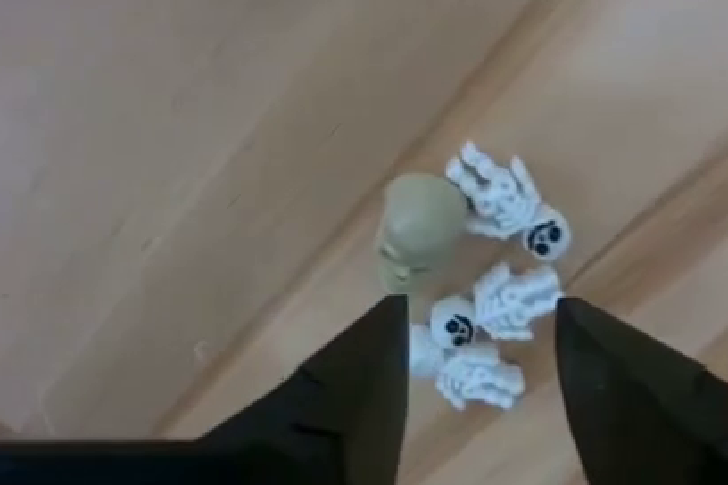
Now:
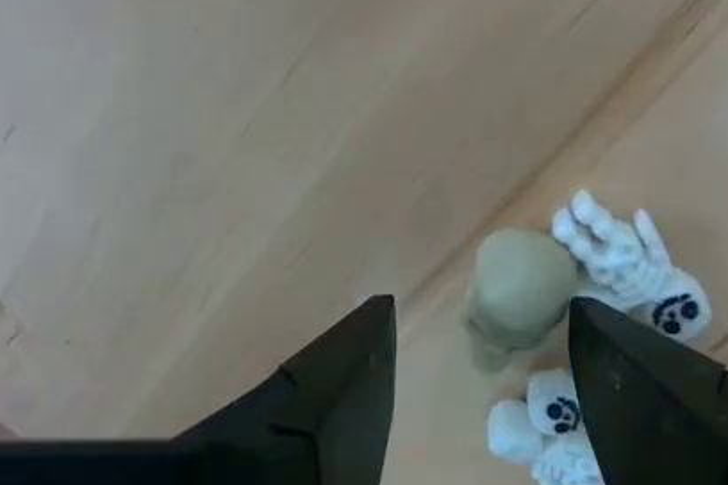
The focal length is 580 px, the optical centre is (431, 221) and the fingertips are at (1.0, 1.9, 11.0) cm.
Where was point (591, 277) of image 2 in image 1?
[478, 210]
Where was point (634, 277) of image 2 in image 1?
[511, 208]
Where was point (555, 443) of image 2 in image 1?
[455, 355]
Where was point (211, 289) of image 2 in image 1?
[150, 238]
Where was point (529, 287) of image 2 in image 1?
[429, 221]
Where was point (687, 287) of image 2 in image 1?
[553, 216]
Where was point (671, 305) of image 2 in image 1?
[541, 230]
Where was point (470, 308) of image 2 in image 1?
[381, 239]
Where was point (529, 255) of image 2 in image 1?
[428, 195]
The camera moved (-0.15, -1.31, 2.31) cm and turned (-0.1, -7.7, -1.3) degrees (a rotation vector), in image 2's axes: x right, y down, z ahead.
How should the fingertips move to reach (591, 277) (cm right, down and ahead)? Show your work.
Same point in image 1: (478, 210)
Lens distortion: small
With the camera's turn undone = (478, 210) rotated by (0.1, 7.7, 1.3) degrees = (558, 211)
Shift in y = 211 − 277 = -66 px
Pixels from centre = 211 − 221 = -10 px
Depth = (focal length × move down − pixels from centre × move ahead) / shift = (580 × (-1.31) − (-10) × 2.31) / (-66) = (-759.8 − (-23.1)) / (-66) = -736.7 / (-66) = 11.2 cm
Right of the camera = (x − centre x) × depth / focal length = (591 − 431) × 11.2 / 580 = 3.1 cm
Down from the camera = (y − centre y) × depth / focal length = (277 − 221) × 11.2 / 580 = 1.1 cm
Offset = (right, down, depth) − fingertips = (3.1, 1.1, 11.2) − (1.0, 1.9, 11.0) = (2.1, -0.8, 0.2) cm
Between the fingers? maybe
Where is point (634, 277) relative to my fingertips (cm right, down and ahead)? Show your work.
Same point in image 1: (511, 208)
Lens distortion: small
With the camera's turn undone = (511, 208) rotated by (0.1, 7.7, 1.3) degrees = (593, 209)
Shift in y = 209 − 277 = -68 px
Pixels from centre = 209 − 221 = -12 px
Depth = (focal length × move down − pixels from centre × move ahead) / shift = (580 × (-1.31) − (-12) × 2.31) / (-68) = (-759.8 − (-27.72)) / (-68) = -732.08 / (-68) = 10.8 cm
Right of the camera = (x − centre x) × depth / focal length = (634 − 431) × 10.8 / 580 = 3.8 cm
Down from the camera = (y − centre y) × depth / focal length = (277 − 221) × 10.8 / 580 = 1.0 cm
Offset = (right, down, depth) − fingertips = (3.8, 1.0, 10.8) − (1.0, 1.9, 11.0) = (2.8, -0.9, -0.2) cm
Between the fingers? maybe
